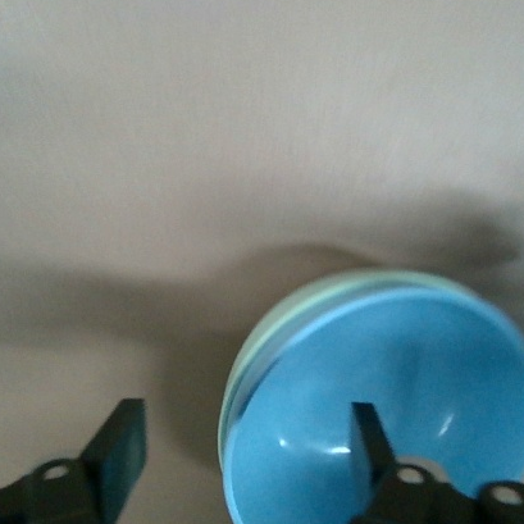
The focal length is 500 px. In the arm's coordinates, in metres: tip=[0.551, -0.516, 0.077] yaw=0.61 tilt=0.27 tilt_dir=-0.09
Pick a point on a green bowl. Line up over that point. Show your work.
Green bowl: pixel (250, 356)
Spot straight below the gripper: (243, 428)
Offset right in the image ≈ 0.006 m
Offset up in the image ≈ 0.020 m
Image right, in the arm's axes = (cos(yaw), sin(yaw)) = (cos(0.61), sin(0.61)) = (0.820, 0.573)
Image up, in the arm's axes = (-sin(yaw), cos(yaw)) = (-0.573, 0.820)
Move = offset right × image right + offset up × image up = 0.006 × (0.820, 0.573) + 0.020 × (-0.573, 0.820) = (-0.007, 0.020) m
Goal = tip + move = (0.551, -0.516) + (-0.007, 0.020) = (0.544, -0.496) m
Distance to move = √((-0.007)² + 0.020²) = 0.021 m
Lined up before moving (within 0.02 m)? 0.021 ≥ 0.02, so no
